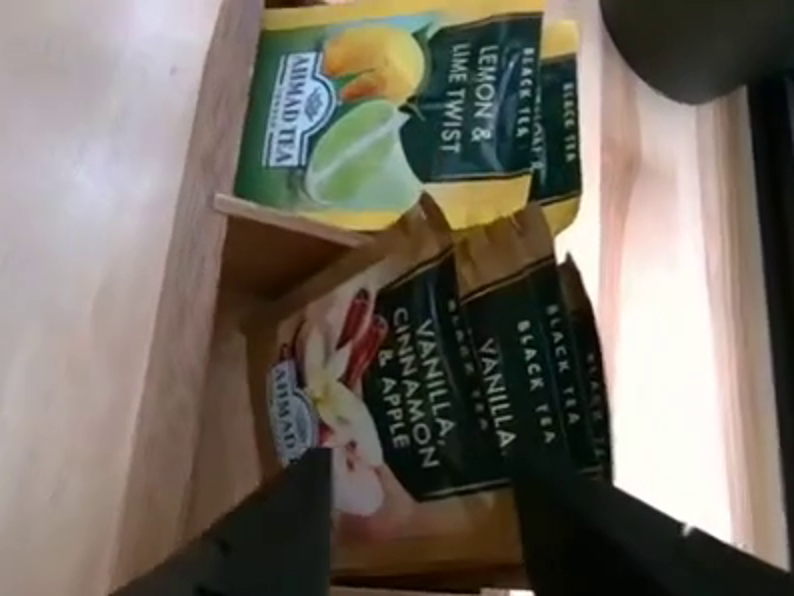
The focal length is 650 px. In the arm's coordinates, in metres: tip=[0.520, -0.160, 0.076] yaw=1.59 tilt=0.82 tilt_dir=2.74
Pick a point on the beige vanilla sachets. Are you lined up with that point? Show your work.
Beige vanilla sachets: pixel (421, 391)
Going straight down, the gripper lands at: (391, 486)
Error right in the picture: about 0.004 m
Error up in the picture: about 0.019 m
Picture right, in the arm's axes = (cos(yaw), sin(yaw)) = (cos(1.59), sin(1.59)) = (-0.019, 1.000)
Picture up, in the arm's axes = (-sin(yaw), cos(yaw)) = (-1.000, -0.019)
Move = error right * picture right + error up * picture up = 0.004 * (-0.019, 1.000) + 0.019 * (-1.000, -0.019) = (-0.019, 0.004) m
Target = tip + move = (0.520, -0.160) + (-0.019, 0.004) = (0.501, -0.156) m
Distance to move = sqrt((-0.019)^2 + 0.004^2) = 0.019 m
Lined up (within 0.02 m)? 0.019 < 0.02, so yes
